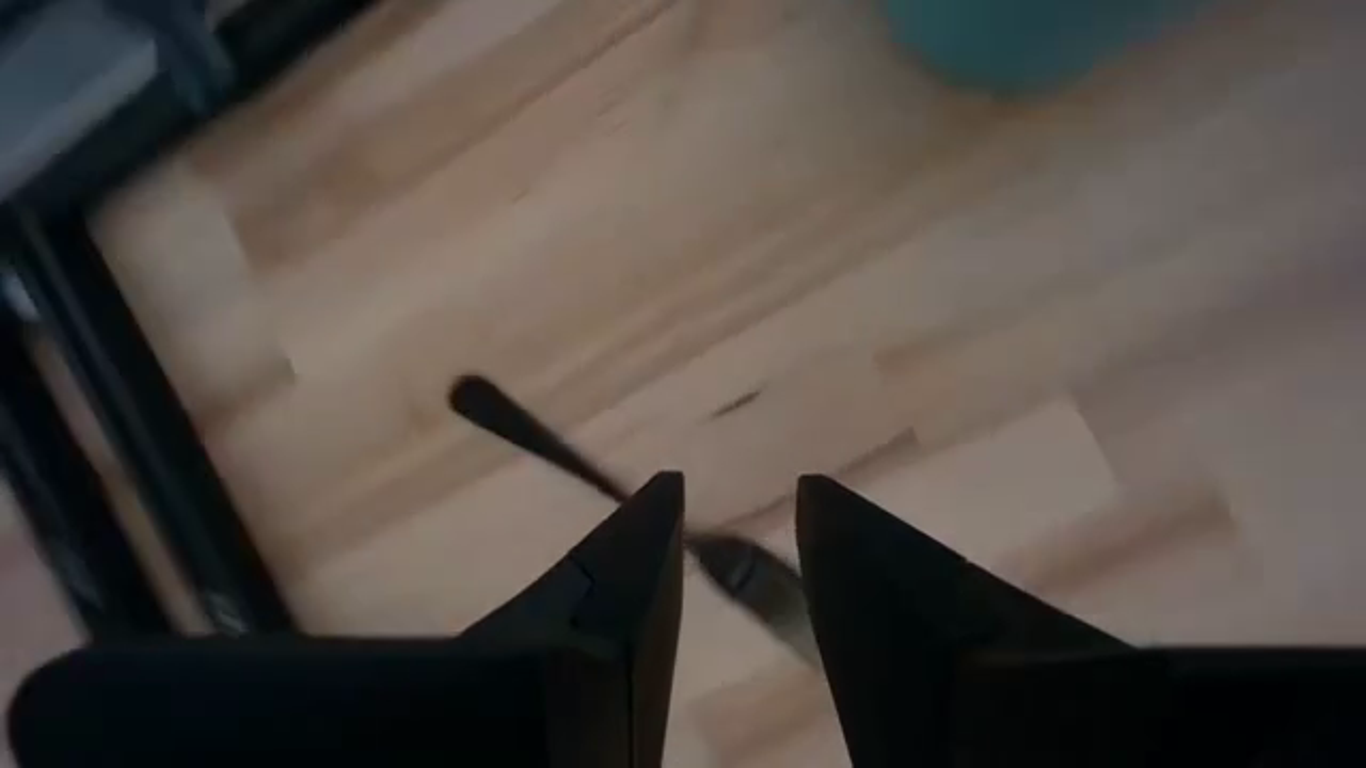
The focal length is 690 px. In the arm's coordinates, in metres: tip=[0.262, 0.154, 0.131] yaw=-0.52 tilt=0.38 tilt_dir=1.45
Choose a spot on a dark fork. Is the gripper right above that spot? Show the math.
Dark fork: at (534, 444)
Spot straight below the gripper: (779, 444)
Error right in the image ≈ -0.093 m
Error up in the image ≈ -0.001 m
Image right, in the arm's axes = (cos(yaw), sin(yaw)) = (cos(-0.52), sin(-0.52)) = (0.868, -0.497)
Image up, in the arm's axes = (-sin(yaw), cos(yaw)) = (0.497, 0.868)
Move = error right × image right + error up × image up = -0.093 × (0.868, -0.497) + (-0.001) × (0.497, 0.868) = (-0.081, 0.045) m
New position = tip + move = (0.262, 0.154) + (-0.081, 0.045) = (0.181, 0.199) m
Distance to move = √((-0.081)² + 0.045²) = 0.093 m
Lined up (within 0.02 m)? 0.093 ≥ 0.02, so no
